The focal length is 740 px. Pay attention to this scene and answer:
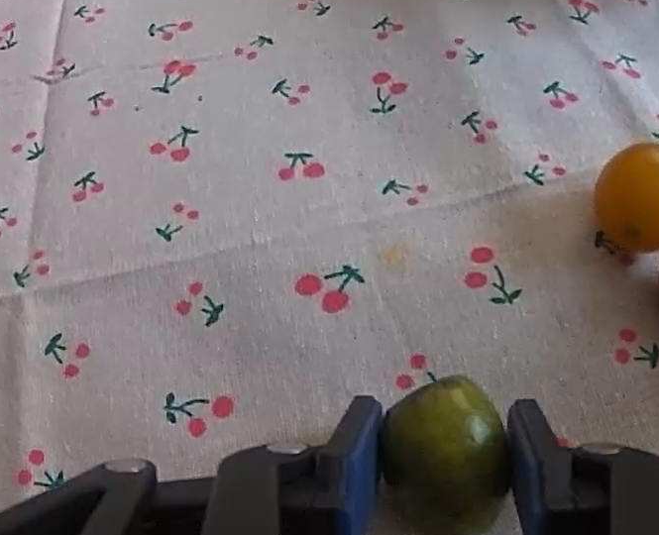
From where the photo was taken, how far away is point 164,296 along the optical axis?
0.199 metres

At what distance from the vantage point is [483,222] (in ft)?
0.661

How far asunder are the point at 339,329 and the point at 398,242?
31 millimetres

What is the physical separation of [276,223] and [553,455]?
4.62 inches

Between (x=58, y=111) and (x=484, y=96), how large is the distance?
0.149m

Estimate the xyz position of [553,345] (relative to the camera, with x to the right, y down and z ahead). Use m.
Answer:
(0.056, 0.020, 0.178)

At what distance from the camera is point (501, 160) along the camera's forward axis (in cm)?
21.3

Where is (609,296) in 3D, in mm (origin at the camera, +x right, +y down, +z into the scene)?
(73, 8, 183)

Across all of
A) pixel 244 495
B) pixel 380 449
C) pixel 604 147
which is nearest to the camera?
pixel 244 495

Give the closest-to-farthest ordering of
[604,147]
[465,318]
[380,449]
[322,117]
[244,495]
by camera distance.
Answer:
[244,495], [380,449], [465,318], [604,147], [322,117]

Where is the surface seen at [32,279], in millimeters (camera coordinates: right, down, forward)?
(-89, 4, 207)

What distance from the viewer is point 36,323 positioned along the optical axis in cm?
19.8

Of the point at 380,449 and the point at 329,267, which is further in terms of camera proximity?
the point at 329,267

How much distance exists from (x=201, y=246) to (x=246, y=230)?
13mm

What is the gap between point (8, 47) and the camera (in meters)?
0.276

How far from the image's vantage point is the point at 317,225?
207 millimetres

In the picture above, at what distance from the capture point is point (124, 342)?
0.193 meters

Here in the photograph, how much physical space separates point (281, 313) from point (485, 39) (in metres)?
0.124

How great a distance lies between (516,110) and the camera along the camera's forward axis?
22.4 cm

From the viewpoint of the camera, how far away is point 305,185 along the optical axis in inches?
8.56

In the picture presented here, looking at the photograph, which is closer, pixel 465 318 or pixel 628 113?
pixel 465 318

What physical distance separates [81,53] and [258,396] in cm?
16.3

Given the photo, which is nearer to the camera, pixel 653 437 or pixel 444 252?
pixel 653 437
